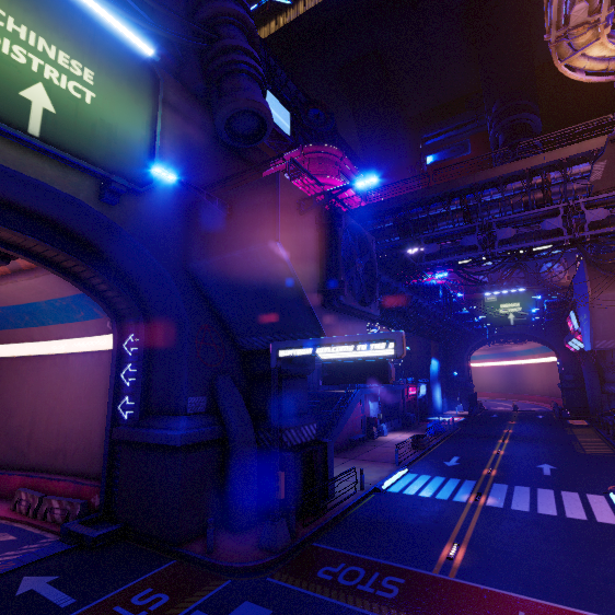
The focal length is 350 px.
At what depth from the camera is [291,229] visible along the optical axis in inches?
519

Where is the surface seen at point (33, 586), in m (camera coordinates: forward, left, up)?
(11.04, 8.36, -8.54)

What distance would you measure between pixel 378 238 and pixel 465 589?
2376 centimetres

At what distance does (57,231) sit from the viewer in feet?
44.8

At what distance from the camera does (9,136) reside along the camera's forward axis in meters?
10.2

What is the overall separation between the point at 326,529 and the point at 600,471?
715 inches

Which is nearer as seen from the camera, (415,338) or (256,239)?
(256,239)

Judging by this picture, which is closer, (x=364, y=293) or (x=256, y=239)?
(x=256, y=239)

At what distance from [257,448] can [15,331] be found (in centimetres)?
1652

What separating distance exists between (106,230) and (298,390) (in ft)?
34.7

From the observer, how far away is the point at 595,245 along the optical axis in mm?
42886

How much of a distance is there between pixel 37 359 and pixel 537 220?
32.5 meters

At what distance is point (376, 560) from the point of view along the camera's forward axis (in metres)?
11.5

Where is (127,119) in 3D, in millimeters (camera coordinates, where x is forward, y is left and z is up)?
(13070, 6478, 6793)

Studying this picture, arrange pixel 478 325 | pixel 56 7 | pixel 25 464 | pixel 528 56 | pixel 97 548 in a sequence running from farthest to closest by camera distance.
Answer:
pixel 528 56, pixel 478 325, pixel 25 464, pixel 97 548, pixel 56 7

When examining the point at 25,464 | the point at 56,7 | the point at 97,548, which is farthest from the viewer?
the point at 25,464

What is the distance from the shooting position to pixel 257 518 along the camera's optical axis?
14729mm

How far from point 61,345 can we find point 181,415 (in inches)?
456

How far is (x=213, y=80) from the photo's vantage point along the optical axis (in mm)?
15838

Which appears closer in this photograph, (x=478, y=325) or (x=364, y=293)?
(x=364, y=293)

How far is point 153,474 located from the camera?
14.0 m

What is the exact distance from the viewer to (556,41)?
18836 millimetres

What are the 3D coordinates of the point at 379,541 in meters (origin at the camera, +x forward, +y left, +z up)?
(12.84, -2.70, -8.70)
